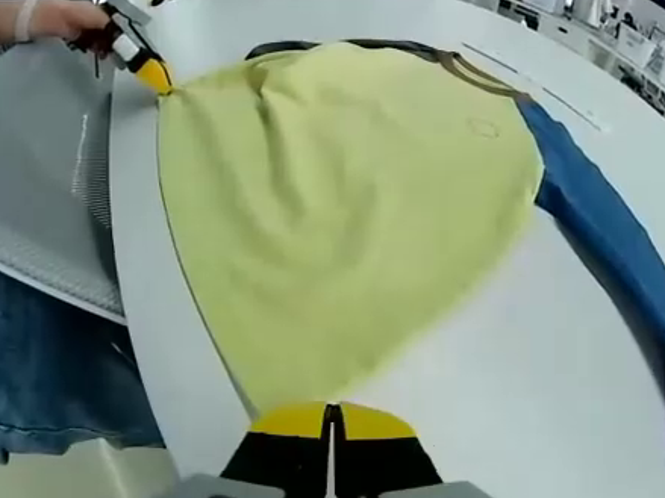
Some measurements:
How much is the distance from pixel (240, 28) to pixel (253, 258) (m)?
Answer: Estimated: 0.565 m.
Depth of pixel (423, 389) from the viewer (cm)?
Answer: It's about 13.6 cm away.
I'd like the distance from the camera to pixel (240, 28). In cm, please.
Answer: Approximately 50.5 cm.
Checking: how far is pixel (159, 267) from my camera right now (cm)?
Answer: 18.2 cm or so.
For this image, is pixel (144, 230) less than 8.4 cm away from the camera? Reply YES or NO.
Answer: NO
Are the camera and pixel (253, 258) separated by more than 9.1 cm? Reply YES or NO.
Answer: YES
